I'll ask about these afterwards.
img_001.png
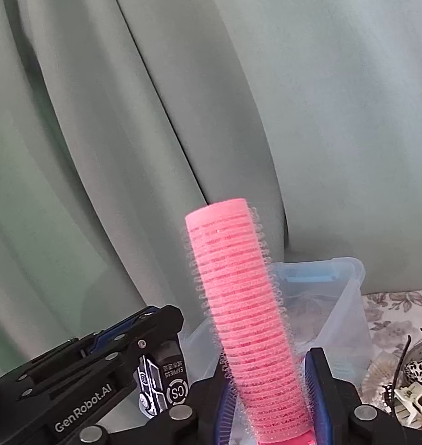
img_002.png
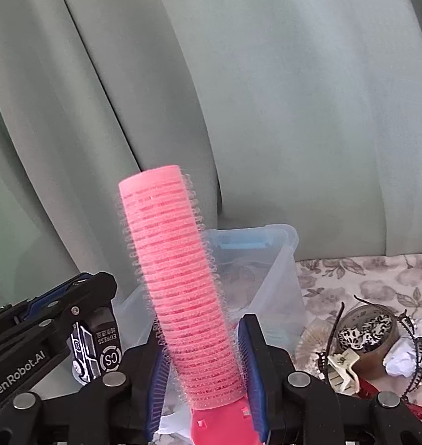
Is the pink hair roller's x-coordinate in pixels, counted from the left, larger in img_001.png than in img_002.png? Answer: Yes.
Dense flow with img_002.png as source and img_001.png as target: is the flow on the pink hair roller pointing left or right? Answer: Right.
